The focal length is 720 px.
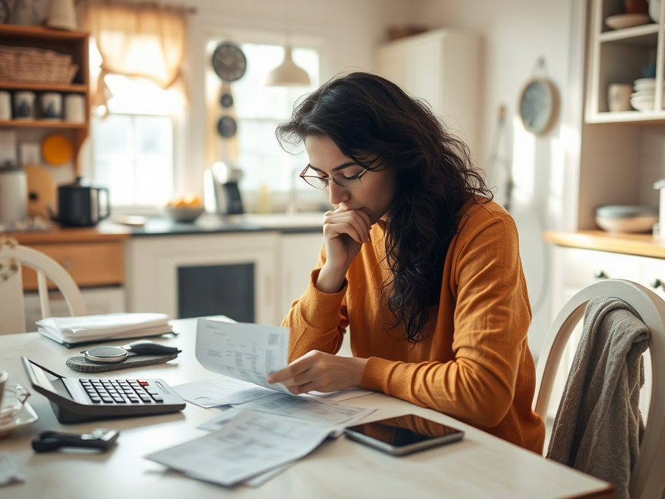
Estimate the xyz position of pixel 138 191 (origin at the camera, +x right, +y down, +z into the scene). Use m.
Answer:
(-1.15, -0.35, 4.26)

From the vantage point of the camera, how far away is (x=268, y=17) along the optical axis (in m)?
4.43

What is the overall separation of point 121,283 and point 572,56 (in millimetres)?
2324

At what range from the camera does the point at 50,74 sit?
3530mm

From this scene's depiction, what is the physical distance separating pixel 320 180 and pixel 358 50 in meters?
3.39

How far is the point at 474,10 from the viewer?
14.4 feet

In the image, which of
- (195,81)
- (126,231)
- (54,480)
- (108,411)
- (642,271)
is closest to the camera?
(54,480)

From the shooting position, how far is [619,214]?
3.10 metres

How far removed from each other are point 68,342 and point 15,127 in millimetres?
2559

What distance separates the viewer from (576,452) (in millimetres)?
1263

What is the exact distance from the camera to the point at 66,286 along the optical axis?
1.94 m

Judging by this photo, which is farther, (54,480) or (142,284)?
(142,284)

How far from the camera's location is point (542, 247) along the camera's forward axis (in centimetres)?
399

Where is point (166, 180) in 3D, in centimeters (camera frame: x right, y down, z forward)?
(-99, -42, 432)

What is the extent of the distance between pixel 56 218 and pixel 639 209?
2710mm

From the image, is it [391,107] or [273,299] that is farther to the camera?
[273,299]

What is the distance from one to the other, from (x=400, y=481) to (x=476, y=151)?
3744 mm

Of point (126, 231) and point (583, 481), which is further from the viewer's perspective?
point (126, 231)

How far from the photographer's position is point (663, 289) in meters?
2.59

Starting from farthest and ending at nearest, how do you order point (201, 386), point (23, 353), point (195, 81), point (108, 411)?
1. point (195, 81)
2. point (23, 353)
3. point (201, 386)
4. point (108, 411)

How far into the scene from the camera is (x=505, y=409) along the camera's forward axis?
1.16 m

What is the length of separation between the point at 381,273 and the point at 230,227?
2.19 meters

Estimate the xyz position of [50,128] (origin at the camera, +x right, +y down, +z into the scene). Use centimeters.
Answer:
(-151, -65, 387)
